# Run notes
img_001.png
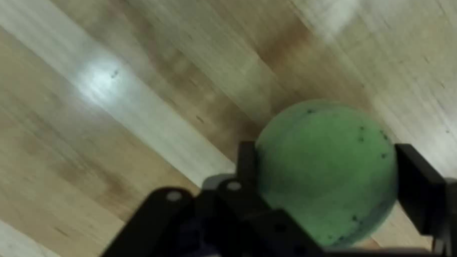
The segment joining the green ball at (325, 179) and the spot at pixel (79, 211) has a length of 163 mm.
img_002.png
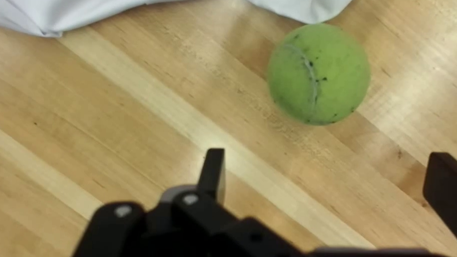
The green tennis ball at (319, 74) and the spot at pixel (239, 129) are 109 mm apart.
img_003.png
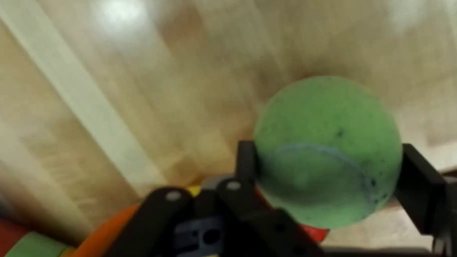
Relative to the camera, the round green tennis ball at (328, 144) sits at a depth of 126 mm.
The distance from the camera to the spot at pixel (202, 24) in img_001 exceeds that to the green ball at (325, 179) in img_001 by 37 mm.
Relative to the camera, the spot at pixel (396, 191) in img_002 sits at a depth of 283 mm.
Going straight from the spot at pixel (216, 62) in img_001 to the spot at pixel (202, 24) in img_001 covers 20 mm.
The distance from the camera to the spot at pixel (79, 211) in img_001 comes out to 235 mm.
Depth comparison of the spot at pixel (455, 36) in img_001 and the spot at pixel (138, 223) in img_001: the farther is the spot at pixel (455, 36) in img_001.
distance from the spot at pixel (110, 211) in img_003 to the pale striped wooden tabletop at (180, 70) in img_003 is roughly 127 mm
